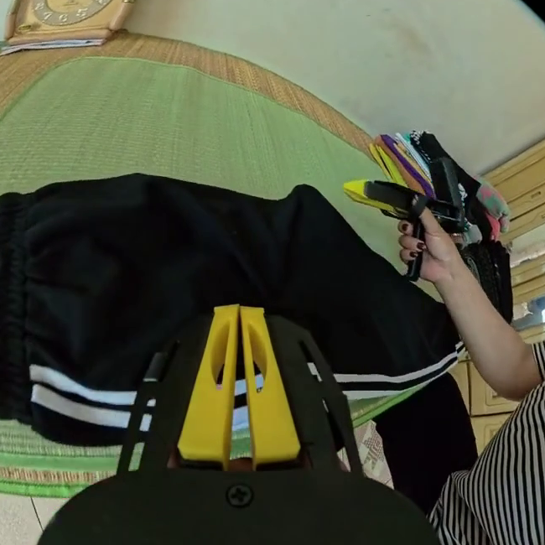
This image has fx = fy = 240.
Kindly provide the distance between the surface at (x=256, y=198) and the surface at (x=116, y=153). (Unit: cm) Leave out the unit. 23.3
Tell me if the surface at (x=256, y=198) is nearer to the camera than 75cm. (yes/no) yes
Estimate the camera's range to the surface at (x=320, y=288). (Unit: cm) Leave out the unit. 36.0
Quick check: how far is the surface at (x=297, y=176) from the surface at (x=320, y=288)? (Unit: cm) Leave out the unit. 27.6
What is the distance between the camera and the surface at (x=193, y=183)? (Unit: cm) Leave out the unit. 31.7
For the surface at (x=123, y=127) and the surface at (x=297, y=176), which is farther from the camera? surface at (x=297, y=176)
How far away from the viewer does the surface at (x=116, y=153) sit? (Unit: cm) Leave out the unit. 29.1
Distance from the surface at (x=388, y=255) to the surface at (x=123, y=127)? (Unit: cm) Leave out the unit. 65.6
